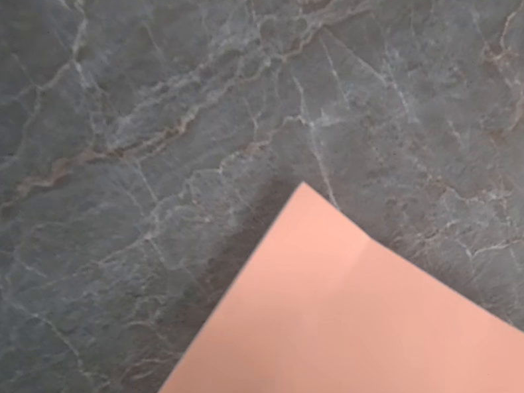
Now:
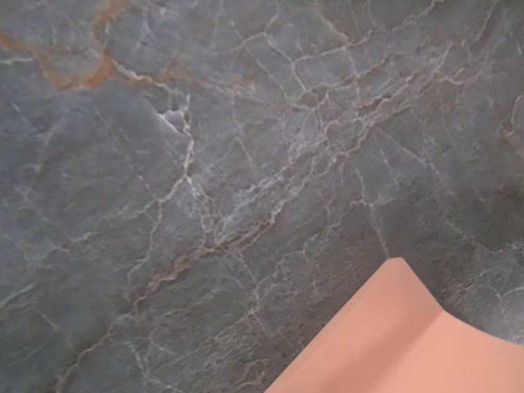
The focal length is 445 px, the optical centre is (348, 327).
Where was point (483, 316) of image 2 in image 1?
[447, 275]
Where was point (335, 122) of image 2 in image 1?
[272, 17]
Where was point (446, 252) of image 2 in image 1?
[404, 192]
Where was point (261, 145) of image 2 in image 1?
[173, 35]
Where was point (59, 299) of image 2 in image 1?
out of view
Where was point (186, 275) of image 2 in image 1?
[66, 182]
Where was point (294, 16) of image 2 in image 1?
out of view
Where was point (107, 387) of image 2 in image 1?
out of view
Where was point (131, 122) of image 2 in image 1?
out of view
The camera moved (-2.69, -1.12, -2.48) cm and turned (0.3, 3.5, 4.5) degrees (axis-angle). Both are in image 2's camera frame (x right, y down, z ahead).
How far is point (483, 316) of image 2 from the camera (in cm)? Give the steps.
Same point in image 1: (447, 275)
Lens distortion: small
With the camera's turn undone = (447, 275) rotated by (-0.3, -3.5, -4.5) degrees = (415, 271)
Disparity in x = 415 - 483 = -68 px
Pixels from centre = 415 - 348 = 67 px
Depth = (focal length * move right - pixels from centre * move ahead) / disparity = (445 * (-2.69) - 67 * (-2.48)) / (-68) = (-1197.05 - (-166.16)) / (-68) = -1030.89 / (-68) = 15.2 cm
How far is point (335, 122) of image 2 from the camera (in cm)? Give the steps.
Same point in image 1: (272, 17)
Lens distortion: small, but non-square pixels can throw off triangulation
Estimated depth: about 13.3 cm
